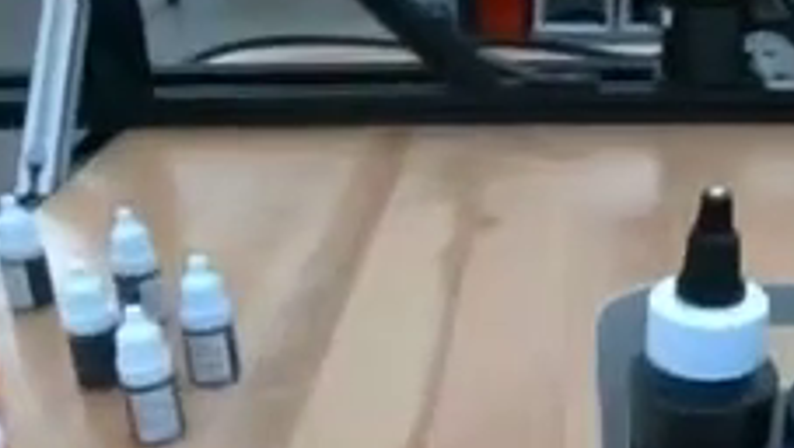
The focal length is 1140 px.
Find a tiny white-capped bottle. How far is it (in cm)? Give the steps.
Position in the image: (141, 348)
Edge pixels: (133, 305), (160, 442)
Size in pixels = sqrt((160 - 133)^2 + (442 - 305)^2) = 140 px
Real size ≈ 4.8 cm
Depth = focal length * real size / size in pixels = 1140 * 4.8 / 140 = 39.1 cm
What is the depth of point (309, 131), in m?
0.684
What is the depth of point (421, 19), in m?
0.662
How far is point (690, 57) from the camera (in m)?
0.671
